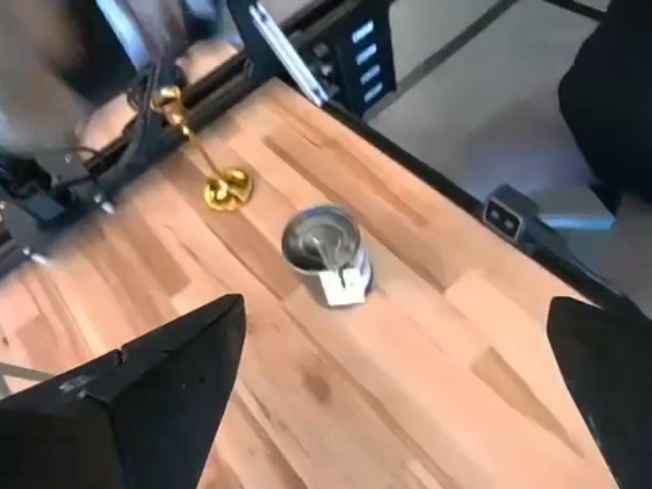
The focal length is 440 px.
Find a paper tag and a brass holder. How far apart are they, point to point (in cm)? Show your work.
Paper tag: at (344, 290), depth ≈ 42.1 cm
Brass holder: at (228, 189), depth ≈ 57.4 cm
Offset across the image ≈ 19.5 cm
Depth offset = 57.4 - 42.1 = 15.3 cm
Distance = √(offset across the image² + depth offset²) = √(19.5² + 15.3²) = 24.8 cm
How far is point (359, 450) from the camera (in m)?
0.407
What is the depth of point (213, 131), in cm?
65.4
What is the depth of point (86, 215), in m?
0.610
